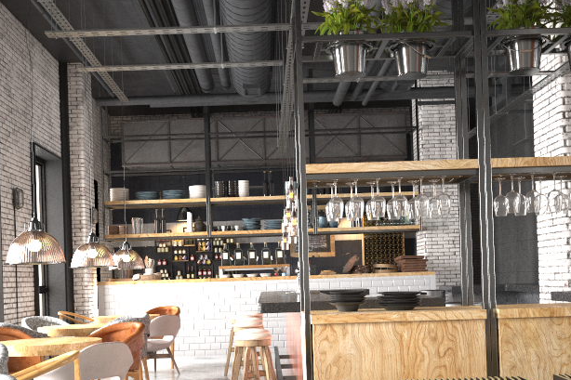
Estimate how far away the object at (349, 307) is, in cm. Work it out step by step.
Endpoints: (332, 303), (363, 302)
Physical size ≈ 21.2 cm
Size in the image = sqrt((363 - 332)^2 + (303 - 302)^2) = 31 px
Focal length ≈ 820 px
Distance = focal length * physical size / size in the image = 820 * 21.2 / 31 = 560.8 cm
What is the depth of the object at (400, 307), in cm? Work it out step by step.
Endpoints: (379, 307), (416, 307)
Physical size ≈ 25.2 cm
Size in the image = 416 - 379 = 37 px
Distance = focal length * physical size / size in the image = 820 * 25.2 / 37 = 558.5 cm
